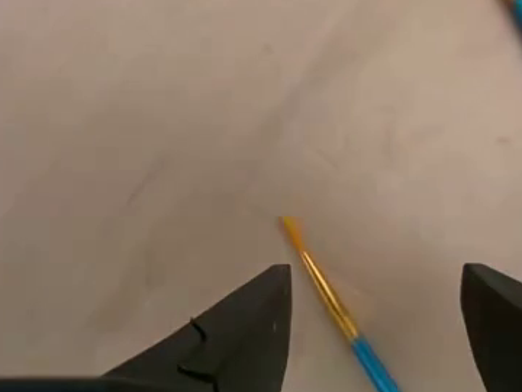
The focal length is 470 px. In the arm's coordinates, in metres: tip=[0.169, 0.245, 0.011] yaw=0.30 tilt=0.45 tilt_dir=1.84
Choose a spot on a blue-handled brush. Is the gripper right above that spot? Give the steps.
Blue-handled brush: at (350, 323)
Going straight down, the gripper lands at: (367, 276)
Offset right in the picture ~ -0.005 m
Offset up in the picture ~ -0.012 m
Picture right, in the arm's axes = (cos(yaw), sin(yaw)) = (cos(0.30), sin(0.30)) = (0.955, 0.296)
Picture up, in the arm's axes = (-sin(yaw), cos(yaw)) = (-0.296, 0.955)
Move = offset right * picture right + offset up * picture up = -0.005 * (0.955, 0.296) + (-0.012) * (-0.296, 0.955) = (-0.001, -0.013) m
Target = tip + move = (0.169, 0.245) + (-0.001, -0.013) = (0.168, 0.232) m
Distance to move = sqrt((-0.001)**2 + (-0.013)**2) = 0.013 m
Lined up (within 0.02 m)? 0.013 < 0.02, so yes
